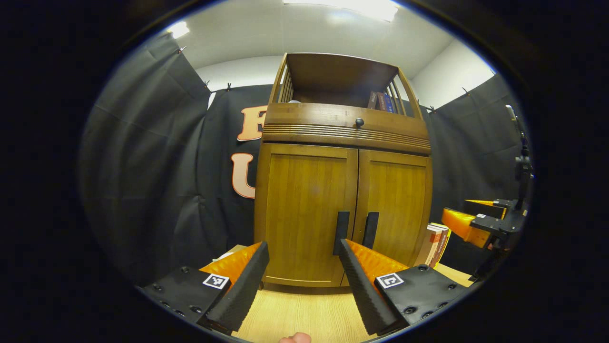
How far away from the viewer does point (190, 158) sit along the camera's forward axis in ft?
2.600

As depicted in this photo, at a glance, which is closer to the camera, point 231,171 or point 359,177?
point 359,177

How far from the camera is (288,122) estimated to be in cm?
42.9

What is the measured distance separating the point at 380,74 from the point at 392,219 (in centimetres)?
79.6

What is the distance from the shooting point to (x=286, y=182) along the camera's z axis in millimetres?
405

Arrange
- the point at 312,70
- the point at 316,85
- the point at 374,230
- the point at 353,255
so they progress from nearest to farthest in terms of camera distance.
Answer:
the point at 353,255, the point at 374,230, the point at 312,70, the point at 316,85

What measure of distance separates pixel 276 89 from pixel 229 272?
60.2 centimetres

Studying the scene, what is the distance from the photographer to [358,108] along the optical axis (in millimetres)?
427

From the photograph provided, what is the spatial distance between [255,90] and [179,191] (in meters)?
0.990

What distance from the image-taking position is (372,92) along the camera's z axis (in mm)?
624

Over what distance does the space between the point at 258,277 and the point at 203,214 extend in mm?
996

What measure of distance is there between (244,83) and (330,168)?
1.214m

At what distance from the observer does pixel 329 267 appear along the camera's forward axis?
386 mm

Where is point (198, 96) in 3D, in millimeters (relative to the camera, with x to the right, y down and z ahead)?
(-801, -666, 808)

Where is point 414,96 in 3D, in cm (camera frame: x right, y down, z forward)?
(46.3, -36.8, 42.9)

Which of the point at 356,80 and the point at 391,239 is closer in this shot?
the point at 391,239

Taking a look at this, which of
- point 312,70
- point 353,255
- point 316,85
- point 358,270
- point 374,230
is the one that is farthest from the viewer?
point 316,85

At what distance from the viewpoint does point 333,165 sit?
40.6cm

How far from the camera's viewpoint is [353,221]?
38.7 centimetres

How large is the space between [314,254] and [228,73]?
1681 millimetres

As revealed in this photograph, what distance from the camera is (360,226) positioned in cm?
38.5

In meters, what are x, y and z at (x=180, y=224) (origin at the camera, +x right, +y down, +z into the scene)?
(-0.764, 0.355, 0.661)

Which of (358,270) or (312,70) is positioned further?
(312,70)
